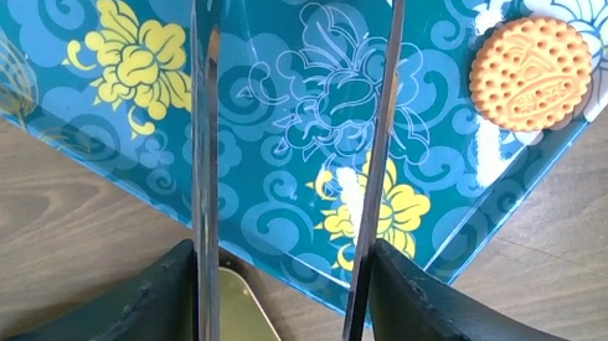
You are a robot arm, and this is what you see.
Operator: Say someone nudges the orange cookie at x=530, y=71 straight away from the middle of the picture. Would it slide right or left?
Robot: Right
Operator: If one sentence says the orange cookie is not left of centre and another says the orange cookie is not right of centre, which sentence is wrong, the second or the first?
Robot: The second
